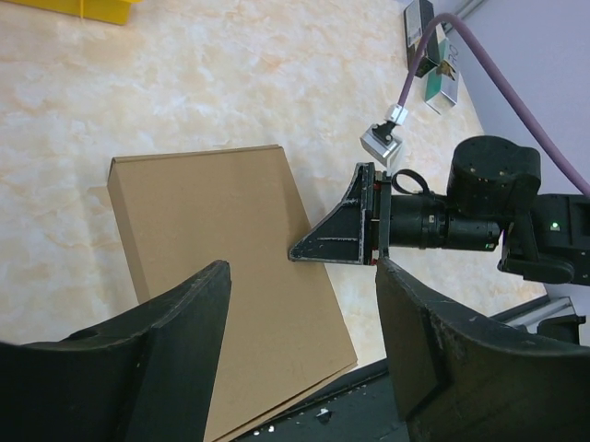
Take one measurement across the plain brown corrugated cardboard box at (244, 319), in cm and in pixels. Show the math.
True span ≈ 25.7 cm
Edge pixels: (185, 154), (277, 411)
Span in pixels = √((277 - 185)² + (411 - 154)²) = 273 px
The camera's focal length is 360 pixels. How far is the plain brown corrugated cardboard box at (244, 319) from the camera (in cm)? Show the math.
Distance = focal length × true span / span in pixels = 360 × 25.7 / 273 = 33.9 cm
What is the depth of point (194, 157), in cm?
36.0
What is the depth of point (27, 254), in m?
0.315
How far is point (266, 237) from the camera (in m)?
0.373
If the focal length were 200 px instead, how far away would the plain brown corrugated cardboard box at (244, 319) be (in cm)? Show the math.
Distance = focal length × true span / span in pixels = 200 × 25.7 / 273 = 18.8 cm
